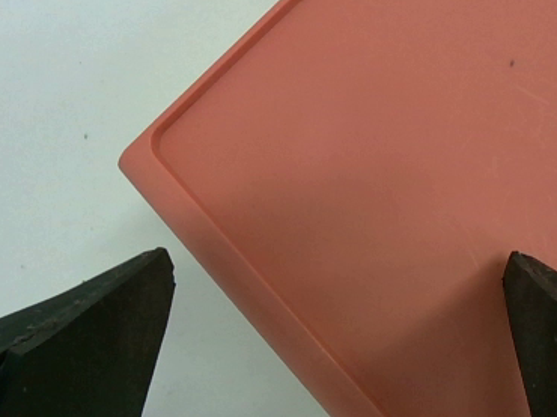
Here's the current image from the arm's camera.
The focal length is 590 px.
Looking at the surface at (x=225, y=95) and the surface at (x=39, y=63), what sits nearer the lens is the surface at (x=225, y=95).
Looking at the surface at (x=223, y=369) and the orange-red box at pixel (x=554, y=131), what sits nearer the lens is the orange-red box at pixel (x=554, y=131).
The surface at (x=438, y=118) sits 14.8 centimeters from the camera.
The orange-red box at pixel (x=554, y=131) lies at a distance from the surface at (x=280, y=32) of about 7.7 centimeters.
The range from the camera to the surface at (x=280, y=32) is 15.9 centimeters.
